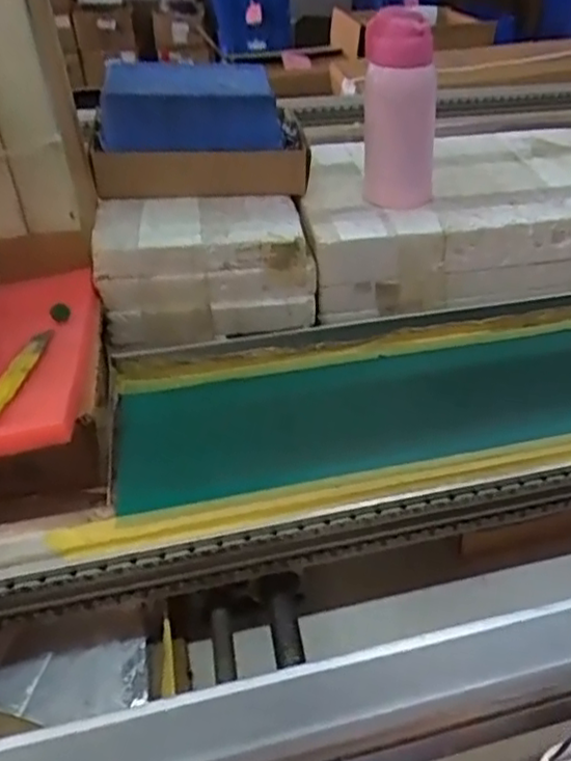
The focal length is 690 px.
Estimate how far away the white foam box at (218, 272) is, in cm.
74.6
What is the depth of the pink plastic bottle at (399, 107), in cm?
75.4
